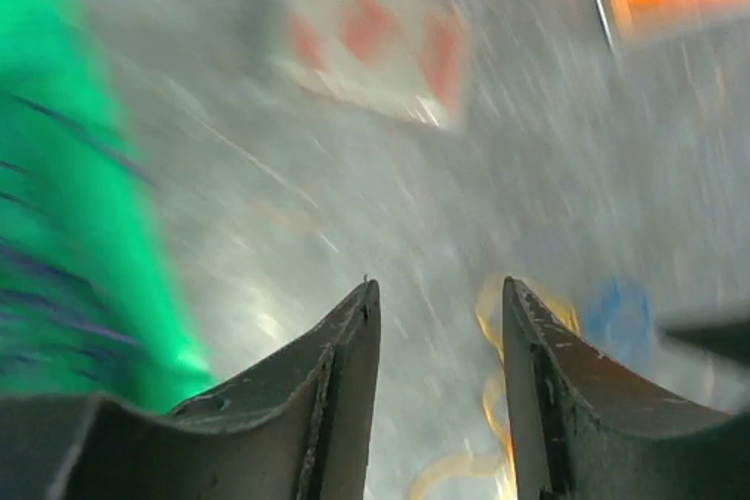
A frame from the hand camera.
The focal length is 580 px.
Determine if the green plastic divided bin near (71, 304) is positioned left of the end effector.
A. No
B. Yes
B
